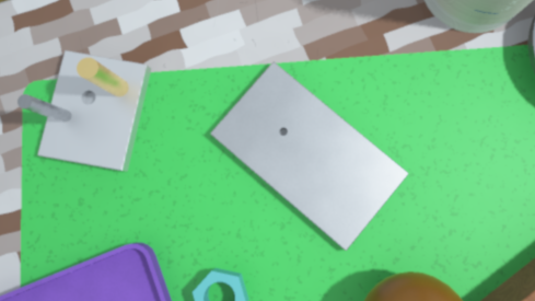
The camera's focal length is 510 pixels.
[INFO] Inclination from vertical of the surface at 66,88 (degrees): 90
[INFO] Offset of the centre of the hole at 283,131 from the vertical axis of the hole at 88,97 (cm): 11
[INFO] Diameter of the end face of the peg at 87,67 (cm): 1
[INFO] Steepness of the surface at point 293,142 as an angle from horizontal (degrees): 0
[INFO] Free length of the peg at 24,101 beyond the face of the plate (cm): 4
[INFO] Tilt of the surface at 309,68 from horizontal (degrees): 0
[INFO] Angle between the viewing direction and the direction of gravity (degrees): 7
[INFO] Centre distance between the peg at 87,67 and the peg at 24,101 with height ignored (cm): 3
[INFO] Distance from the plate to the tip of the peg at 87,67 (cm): 4
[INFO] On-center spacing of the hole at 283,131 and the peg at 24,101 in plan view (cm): 12
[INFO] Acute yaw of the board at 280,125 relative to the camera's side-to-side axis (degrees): 41
